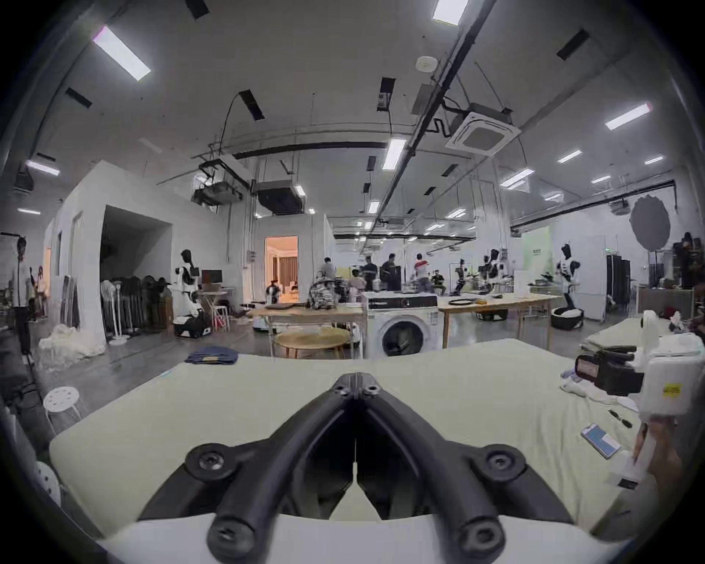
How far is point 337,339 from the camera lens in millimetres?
1924

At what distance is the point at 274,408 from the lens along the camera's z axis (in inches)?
23.30

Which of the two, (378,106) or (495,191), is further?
(495,191)

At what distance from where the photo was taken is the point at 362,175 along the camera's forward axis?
7895mm

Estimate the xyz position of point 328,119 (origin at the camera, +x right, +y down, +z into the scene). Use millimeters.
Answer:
(-642, -4375, 4479)

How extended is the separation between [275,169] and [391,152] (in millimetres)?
5300

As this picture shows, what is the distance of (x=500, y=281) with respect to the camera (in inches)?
149.22

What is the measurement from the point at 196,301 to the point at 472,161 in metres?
9.08

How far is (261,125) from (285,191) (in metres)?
2.20

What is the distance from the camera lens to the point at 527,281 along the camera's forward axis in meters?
1.81

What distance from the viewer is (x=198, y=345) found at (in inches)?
102.90

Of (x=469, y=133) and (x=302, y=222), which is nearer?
(x=469, y=133)

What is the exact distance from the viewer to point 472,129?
234.9 centimetres

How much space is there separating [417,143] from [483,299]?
3427 mm

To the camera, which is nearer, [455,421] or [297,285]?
[455,421]

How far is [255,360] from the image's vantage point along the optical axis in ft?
3.27

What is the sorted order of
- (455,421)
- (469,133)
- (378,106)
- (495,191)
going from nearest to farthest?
(455,421)
(469,133)
(378,106)
(495,191)

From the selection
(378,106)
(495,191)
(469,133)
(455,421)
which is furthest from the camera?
(495,191)

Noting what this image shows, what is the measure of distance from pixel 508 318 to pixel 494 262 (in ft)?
4.50

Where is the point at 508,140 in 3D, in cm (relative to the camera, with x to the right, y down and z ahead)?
(261.6, -239.5, 233.3)

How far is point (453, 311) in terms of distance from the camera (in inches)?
64.64

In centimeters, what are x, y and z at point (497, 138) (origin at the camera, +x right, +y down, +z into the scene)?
(241.6, -239.9, 238.3)

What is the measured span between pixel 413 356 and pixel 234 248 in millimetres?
6145
